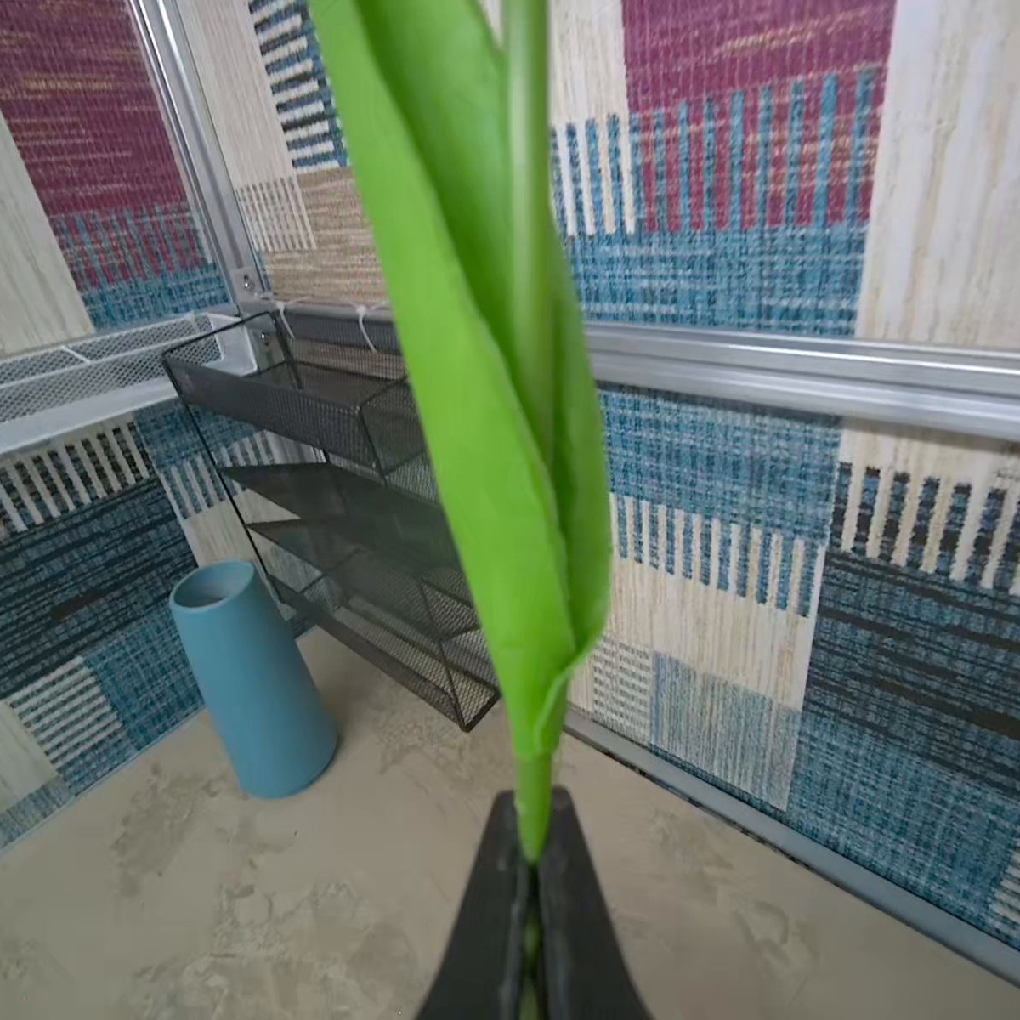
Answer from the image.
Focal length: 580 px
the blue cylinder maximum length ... 0.222 meters.
